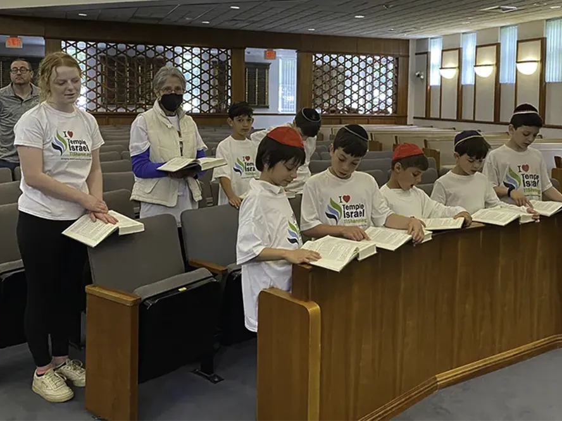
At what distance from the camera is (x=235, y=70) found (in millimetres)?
14445

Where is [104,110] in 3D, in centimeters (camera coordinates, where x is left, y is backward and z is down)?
(355, -1369, -201)

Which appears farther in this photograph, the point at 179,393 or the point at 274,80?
the point at 274,80

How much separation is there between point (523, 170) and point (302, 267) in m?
2.27

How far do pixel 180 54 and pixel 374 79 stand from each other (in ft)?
14.9

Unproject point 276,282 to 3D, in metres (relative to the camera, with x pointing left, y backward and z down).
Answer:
(0.02, -2.60, 0.27)

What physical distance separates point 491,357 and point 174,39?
11.6 meters

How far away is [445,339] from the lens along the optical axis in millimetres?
3110

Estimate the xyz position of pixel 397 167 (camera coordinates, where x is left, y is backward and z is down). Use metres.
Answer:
(-0.56, -3.27, -0.21)

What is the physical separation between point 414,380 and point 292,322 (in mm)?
868

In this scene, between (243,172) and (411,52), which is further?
(411,52)

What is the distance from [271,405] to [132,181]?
8.71ft

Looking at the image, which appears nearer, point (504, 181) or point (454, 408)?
point (454, 408)

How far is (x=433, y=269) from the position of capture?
297cm

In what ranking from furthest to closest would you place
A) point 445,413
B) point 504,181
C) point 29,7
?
1. point 29,7
2. point 504,181
3. point 445,413

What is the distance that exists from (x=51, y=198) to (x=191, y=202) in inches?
42.2

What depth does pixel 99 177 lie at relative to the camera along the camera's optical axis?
3035 millimetres

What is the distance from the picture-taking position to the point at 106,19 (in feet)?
42.4

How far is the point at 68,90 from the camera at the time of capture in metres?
2.78

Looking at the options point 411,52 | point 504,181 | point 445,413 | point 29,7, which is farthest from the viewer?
point 411,52

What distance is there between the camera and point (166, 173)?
356 centimetres

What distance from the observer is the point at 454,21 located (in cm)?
1195

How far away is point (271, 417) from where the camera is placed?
8.24ft
